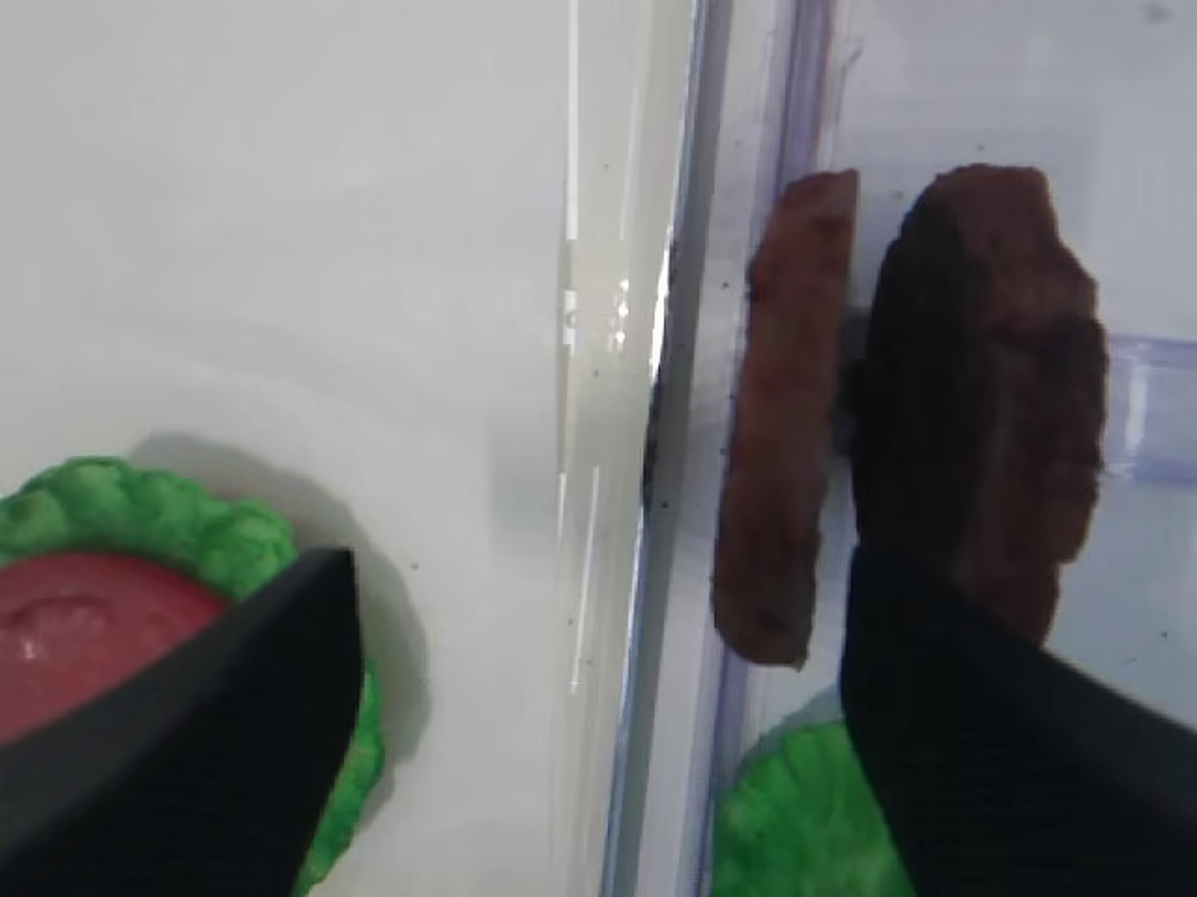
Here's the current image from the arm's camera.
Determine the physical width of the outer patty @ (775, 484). 0.013 m.
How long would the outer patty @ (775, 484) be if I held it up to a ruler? 0.080 m.
